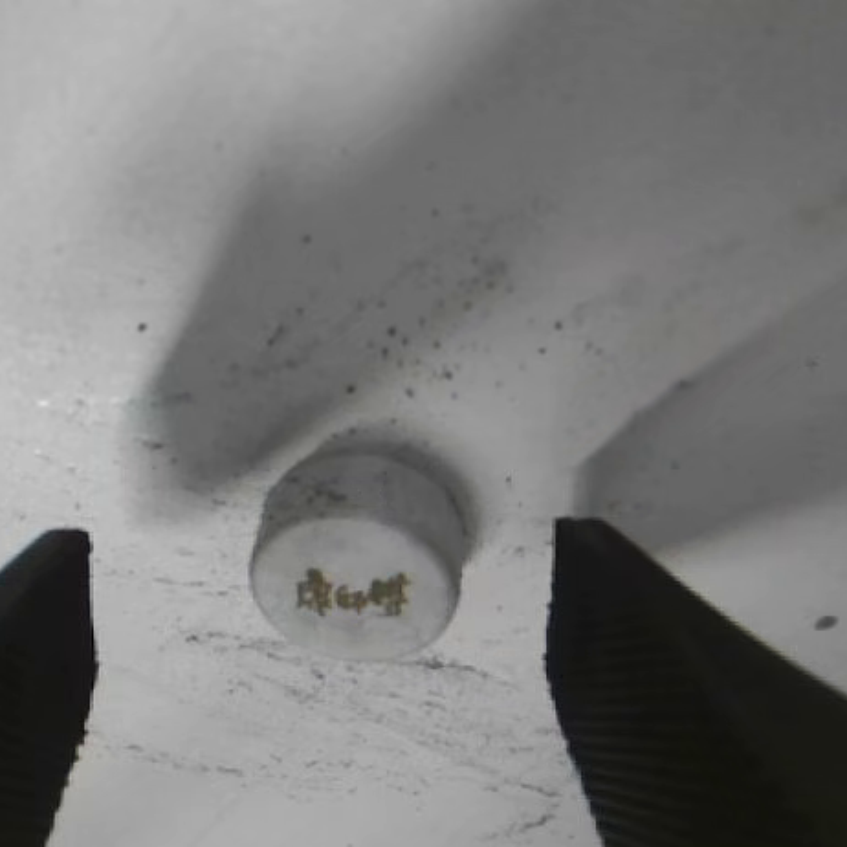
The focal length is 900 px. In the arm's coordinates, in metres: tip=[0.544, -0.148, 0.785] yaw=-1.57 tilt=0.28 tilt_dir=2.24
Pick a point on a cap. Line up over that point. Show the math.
Cap: at (360, 552)
Spot straight below the gripper: (324, 593)
Error right in the picture ≈ 0.004 m
Error up in the picture ≈ 0.008 m
Picture right, in the arm's axes = (cos(yaw), sin(yaw)) = (cos(-1.57), sin(-1.57)) = (0.001, -1.000)
Picture up, in the arm's axes = (-sin(yaw), cos(yaw)) = (1.000, 0.001)
Move = error right × picture right + error up × picture up = 0.004 × (0.001, -1.000) + 0.008 × (1.000, 0.001) = (0.008, -0.004) m
Target = tip + move = (0.544, -0.148) + (0.008, -0.004) = (0.552, -0.152) m
Distance to move = √(0.008² + (-0.004)²) = 0.009 m
Lined up to begin with (within 0.02 m)? 0.009 < 0.02, so yes
